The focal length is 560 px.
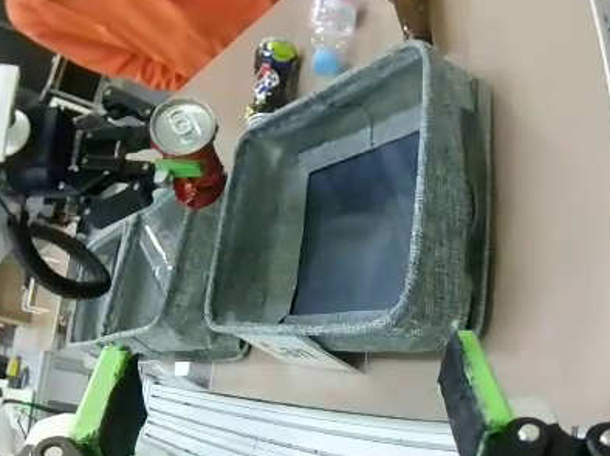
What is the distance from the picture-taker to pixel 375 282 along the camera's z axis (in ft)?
1.606

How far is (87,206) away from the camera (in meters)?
0.479

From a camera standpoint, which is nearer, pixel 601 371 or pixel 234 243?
pixel 601 371

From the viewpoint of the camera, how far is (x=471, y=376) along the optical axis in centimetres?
12.6

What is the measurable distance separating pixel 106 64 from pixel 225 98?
0.454 m

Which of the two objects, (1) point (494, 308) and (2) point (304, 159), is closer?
(1) point (494, 308)

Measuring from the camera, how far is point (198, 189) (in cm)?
47.9

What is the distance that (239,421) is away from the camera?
2.832ft

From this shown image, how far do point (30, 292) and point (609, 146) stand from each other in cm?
261.8

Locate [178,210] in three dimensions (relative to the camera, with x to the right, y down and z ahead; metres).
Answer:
(-0.190, -0.025, 0.832)

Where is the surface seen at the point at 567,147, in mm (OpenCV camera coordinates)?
(186, -55, 366)

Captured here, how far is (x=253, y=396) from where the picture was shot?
2.004 feet

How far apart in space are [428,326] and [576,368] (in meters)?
0.102

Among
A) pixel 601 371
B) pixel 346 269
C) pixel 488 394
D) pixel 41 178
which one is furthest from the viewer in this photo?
pixel 346 269

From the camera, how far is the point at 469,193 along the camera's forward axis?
0.398 meters

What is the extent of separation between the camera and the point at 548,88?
0.388 meters

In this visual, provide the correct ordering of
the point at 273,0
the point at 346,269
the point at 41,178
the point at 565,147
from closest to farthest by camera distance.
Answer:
the point at 565,147 → the point at 41,178 → the point at 346,269 → the point at 273,0

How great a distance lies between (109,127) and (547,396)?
0.405 meters

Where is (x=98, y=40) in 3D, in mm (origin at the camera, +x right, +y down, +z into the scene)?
(-456, -414, 1140)

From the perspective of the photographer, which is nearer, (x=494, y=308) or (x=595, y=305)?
(x=595, y=305)

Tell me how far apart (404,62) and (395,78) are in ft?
0.095

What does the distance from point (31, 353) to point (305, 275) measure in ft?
7.779

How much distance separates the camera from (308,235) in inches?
23.29
